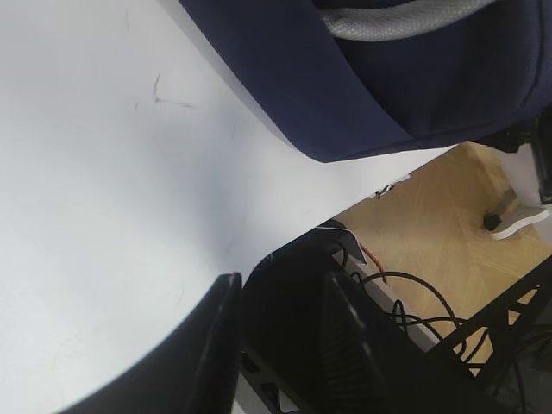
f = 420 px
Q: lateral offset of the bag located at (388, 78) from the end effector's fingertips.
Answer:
Around 5.8 cm right.
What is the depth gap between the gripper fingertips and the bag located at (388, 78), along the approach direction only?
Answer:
About 13.9 cm, forward only.
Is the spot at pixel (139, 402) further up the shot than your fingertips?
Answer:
No.
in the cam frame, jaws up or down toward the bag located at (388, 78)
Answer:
Nudge it up.
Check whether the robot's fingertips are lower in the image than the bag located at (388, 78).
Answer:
Yes.
